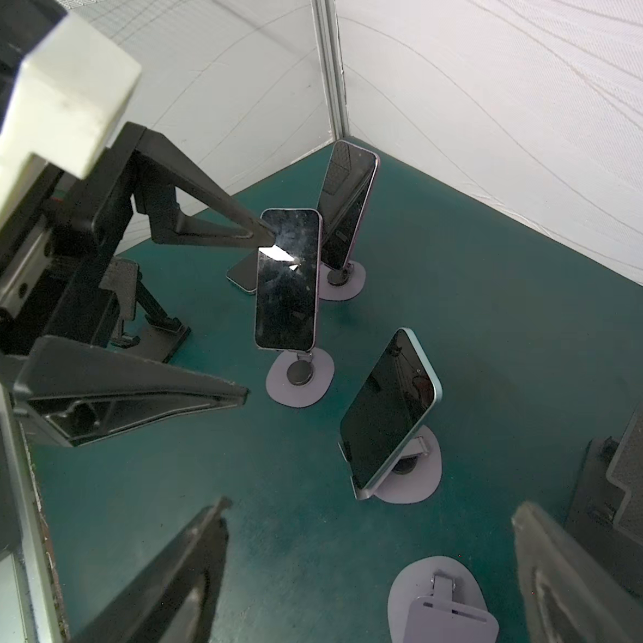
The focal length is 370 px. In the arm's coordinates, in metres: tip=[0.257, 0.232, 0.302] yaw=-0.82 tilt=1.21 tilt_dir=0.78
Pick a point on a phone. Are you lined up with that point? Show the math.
Phone: at (287, 262)
Where the gripper would land if lowered straight down: (389, 626)
Offset right in the picture ≈ -0.097 m
Offset up in the picture ≈ 0.286 m
Picture right, in the arm's axes = (cos(yaw), sin(yaw)) = (cos(-0.82), sin(-0.82)) = (0.682, -0.731)
Picture up, in the arm's axes = (-sin(yaw), cos(yaw)) = (0.731, 0.682)
Move = offset right × picture right + offset up × picture up = -0.097 × (0.682, -0.731) + 0.286 × (0.731, 0.682) = (0.143, 0.266) m
Goal = tip + move = (0.257, 0.232) + (0.143, 0.266) = (0.400, 0.498) m
Length of the move = √(0.143² + 0.266²) = 0.302 m
Lined up (within 0.02 m)? 0.302 ≥ 0.02, so no
